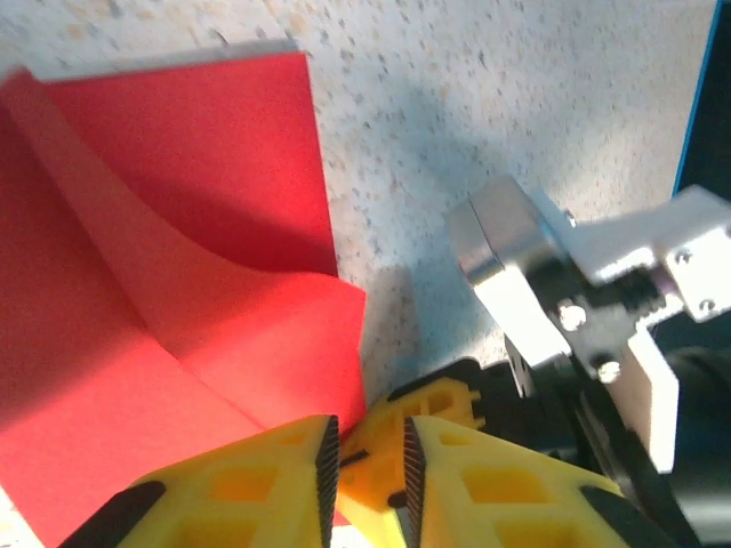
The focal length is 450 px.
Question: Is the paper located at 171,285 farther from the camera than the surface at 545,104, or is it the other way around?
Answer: the surface at 545,104

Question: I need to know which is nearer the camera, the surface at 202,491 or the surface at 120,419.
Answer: the surface at 202,491

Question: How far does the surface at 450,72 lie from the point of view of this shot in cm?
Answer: 16.1 cm

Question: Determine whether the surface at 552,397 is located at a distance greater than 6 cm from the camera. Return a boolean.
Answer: true

